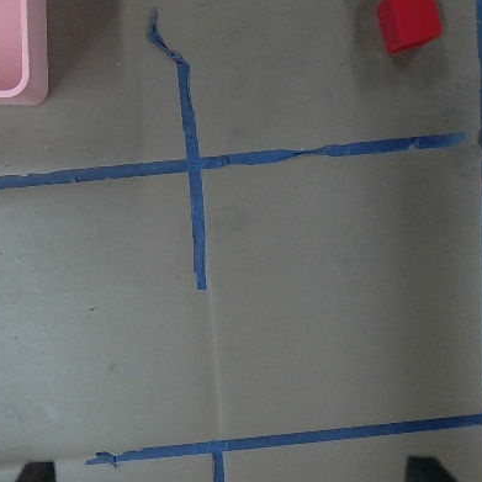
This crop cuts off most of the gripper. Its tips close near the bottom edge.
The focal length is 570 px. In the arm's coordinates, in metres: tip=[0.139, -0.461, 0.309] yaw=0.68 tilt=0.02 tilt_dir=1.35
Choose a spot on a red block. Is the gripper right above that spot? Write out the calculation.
Red block: pixel (408, 11)
Spot straight below the gripper: (194, 305)
Error right in the image ~ 0.159 m
Error up in the image ~ 0.221 m
Image right, in the arm's axes = (cos(yaw), sin(yaw)) = (cos(0.68), sin(0.68)) = (0.778, 0.629)
Image up, in the arm's axes = (-sin(yaw), cos(yaw)) = (-0.629, 0.778)
Move = error right * image right + error up * image up = 0.159 * (0.778, 0.629) + 0.221 * (-0.629, 0.778) = (-0.015, 0.272) m
New position = tip + move = (0.139, -0.461) + (-0.015, 0.272) = (0.124, -0.189) m
Distance to move = sqrt((-0.015)**2 + 0.272**2) = 0.272 m
Lined up (within 0.02 m)? 0.272 >= 0.02, so no
